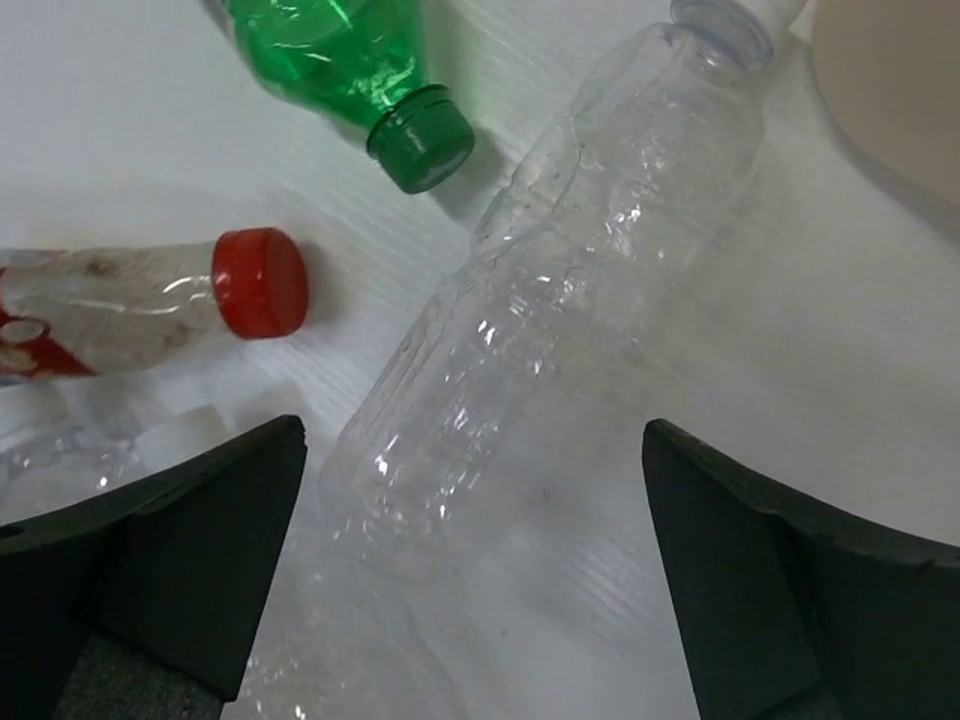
1. From the camera's viewpoint, would 'go left of the green plastic bottle at x=345, y=59' be a good hint for finding the red-labelled bottle at x=101, y=311?
1. no 2. yes
2. yes
2. Suppose someone mistakenly exchanged the positions of the green plastic bottle at x=345, y=59 and the white cap at x=182, y=438. Would the white cap at x=182, y=438 end up on the right or left of the green plastic bottle at x=345, y=59 from this camera's view?
1. right 2. left
1. right
3. Which way should the red-labelled bottle at x=101, y=311 slide to get farther from the centre of the photo, left or right?
1. left 2. right
1. left
4. To set a sponge in the opposite half of the image from the white cap at x=182, y=438, should the robot put it in the right or left half?
1. right 2. left
1. right
